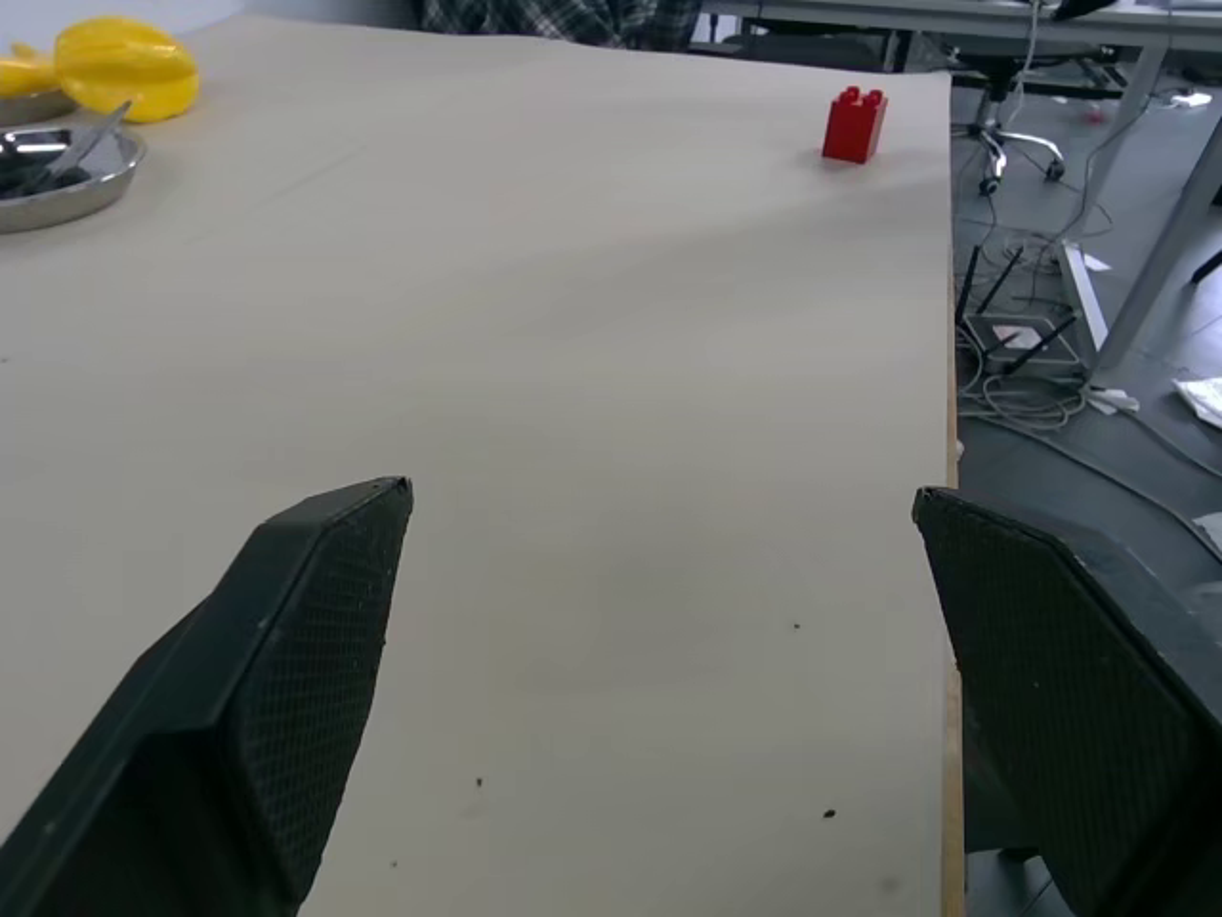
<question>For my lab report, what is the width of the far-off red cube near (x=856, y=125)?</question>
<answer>Approximately 0.038 meters</answer>
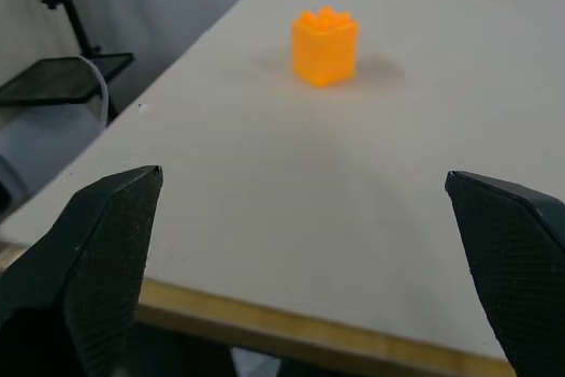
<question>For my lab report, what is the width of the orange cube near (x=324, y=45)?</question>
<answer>Approximately 0.047 meters</answer>
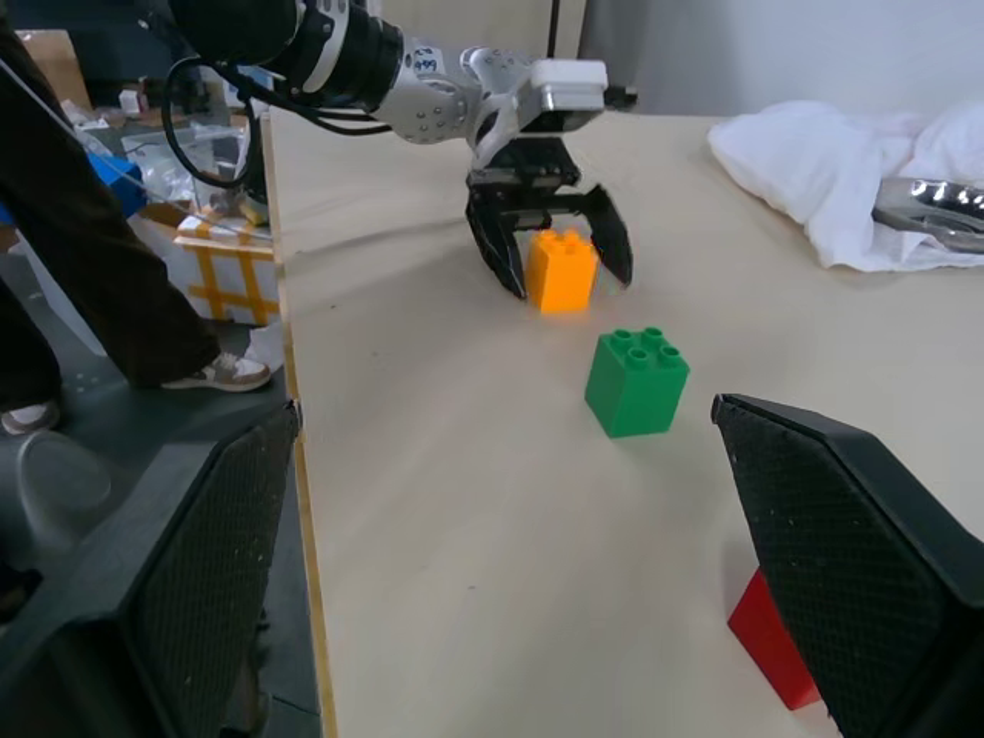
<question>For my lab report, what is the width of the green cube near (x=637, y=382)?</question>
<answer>Approximately 0.042 meters</answer>
